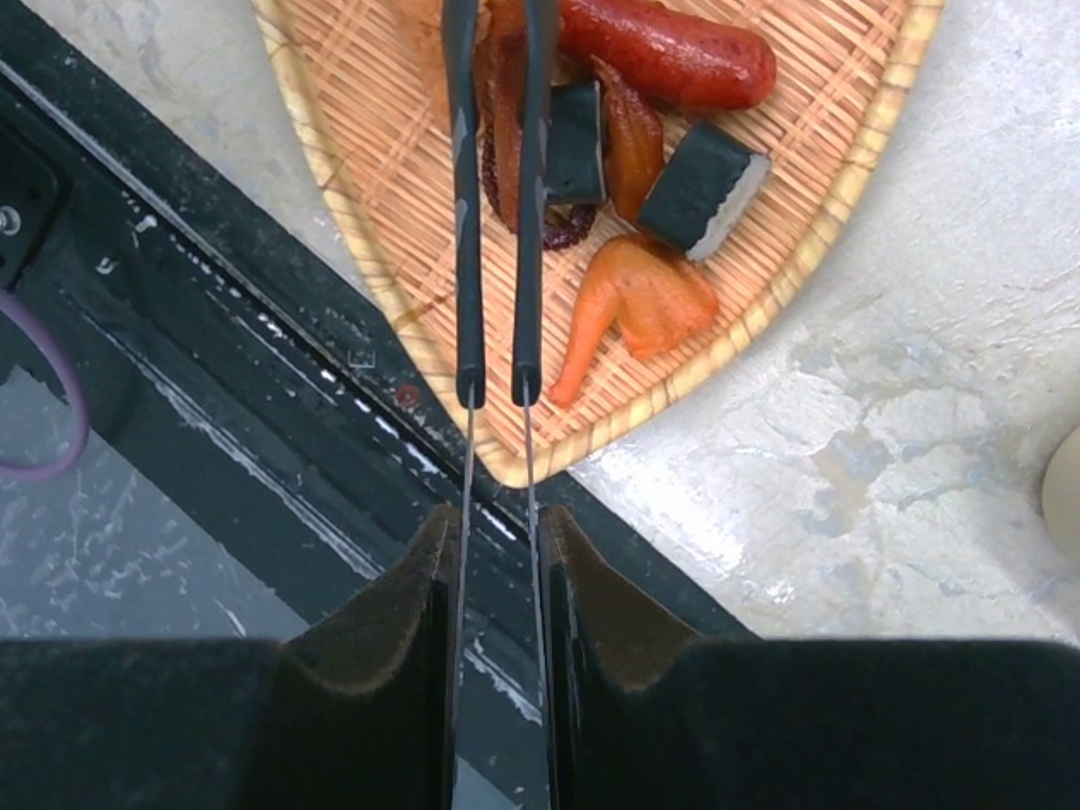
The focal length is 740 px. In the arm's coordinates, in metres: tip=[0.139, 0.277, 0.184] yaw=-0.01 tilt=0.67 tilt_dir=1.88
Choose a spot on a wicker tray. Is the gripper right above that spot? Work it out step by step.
Wicker tray: at (848, 36)
Going straight down, the gripper lands at: (596, 410)
Offset right in the image: about 0.081 m
Offset up in the image: about 0.129 m
Image right, in the arm's axes = (cos(yaw), sin(yaw)) = (cos(-0.01), sin(-0.01)) = (1.000, -0.010)
Image up, in the arm's axes = (-sin(yaw), cos(yaw)) = (0.010, 1.000)
Move = offset right * image right + offset up * image up = 0.081 * (1.000, -0.010) + 0.129 * (0.010, 1.000) = (0.082, 0.128) m
Goal = tip + move = (0.139, 0.277) + (0.082, 0.128) = (0.221, 0.405) m
Distance to move = sqrt(0.082^2 + 0.128^2) = 0.152 m
Lined up (within 0.02 m)? 0.152 >= 0.02, so no
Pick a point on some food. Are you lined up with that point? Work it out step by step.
Food: at (641, 289)
Going straight down, the gripper lands at: (596, 410)
Offset right in the image: about 0.017 m
Offset up in the image: about 0.047 m
Image right, in the arm's axes = (cos(yaw), sin(yaw)) = (cos(-0.01), sin(-0.01)) = (1.000, -0.010)
Image up, in the arm's axes = (-sin(yaw), cos(yaw)) = (0.010, 1.000)
Move = offset right * image right + offset up * image up = 0.017 * (1.000, -0.010) + 0.047 * (0.010, 1.000) = (0.017, 0.047) m
Goal = tip + move = (0.139, 0.277) + (0.017, 0.047) = (0.156, 0.324) m
Distance to move = sqrt(0.017^2 + 0.047^2) = 0.050 m
Lined up (within 0.02 m)? 0.050 >= 0.02, so no
